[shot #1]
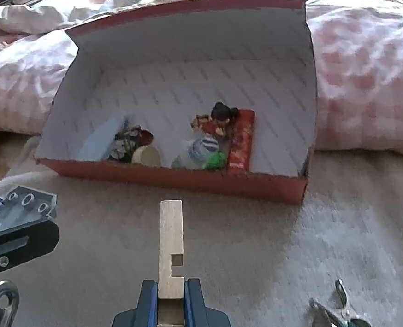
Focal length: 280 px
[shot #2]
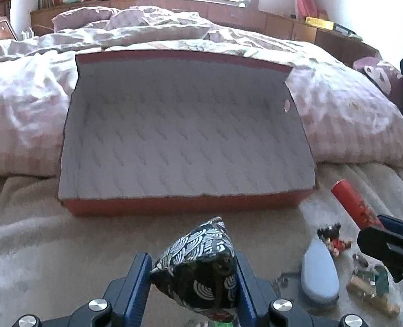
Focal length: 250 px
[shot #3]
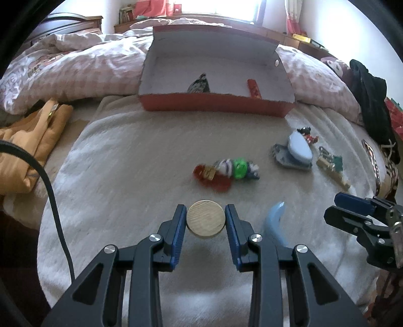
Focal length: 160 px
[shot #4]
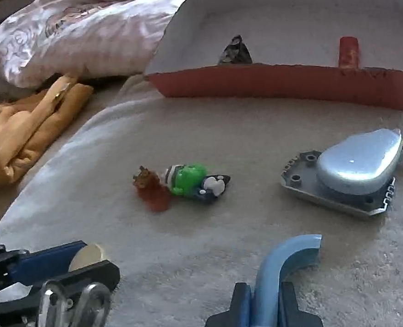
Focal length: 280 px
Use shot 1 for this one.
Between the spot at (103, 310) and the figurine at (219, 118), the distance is 7.6 inches.
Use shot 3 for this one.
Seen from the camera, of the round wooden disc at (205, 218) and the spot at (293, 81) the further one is the spot at (293, 81).
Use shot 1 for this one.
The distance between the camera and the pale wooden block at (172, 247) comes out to 5.0 inches.
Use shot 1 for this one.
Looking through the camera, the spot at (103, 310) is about 6.8 inches away.
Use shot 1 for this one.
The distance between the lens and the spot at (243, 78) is 11.9 inches.
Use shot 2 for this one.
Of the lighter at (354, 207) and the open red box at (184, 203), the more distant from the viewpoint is the open red box.
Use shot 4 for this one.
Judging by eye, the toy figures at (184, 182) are 7.1 inches from the camera.
